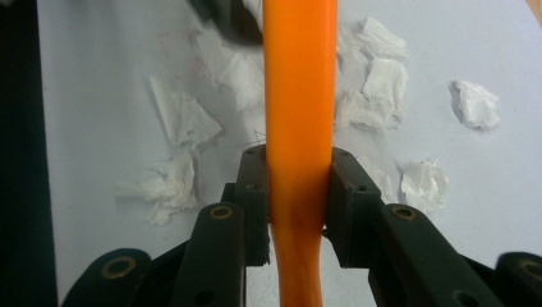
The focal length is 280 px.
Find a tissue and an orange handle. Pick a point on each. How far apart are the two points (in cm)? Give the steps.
Tissue: at (423, 184), depth ≈ 22.2 cm
Orange handle: at (299, 21), depth ≈ 7.7 cm
Difference across the image ≈ 13.1 cm
Depth difference = 22.2 − 7.7 = 14.5 cm
Total distance = √(difference across the image² + depth difference²) = √(13.1² + 14.5²) = 19.5 cm
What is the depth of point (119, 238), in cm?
17.6
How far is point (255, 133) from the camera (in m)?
0.212
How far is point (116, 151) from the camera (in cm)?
19.1
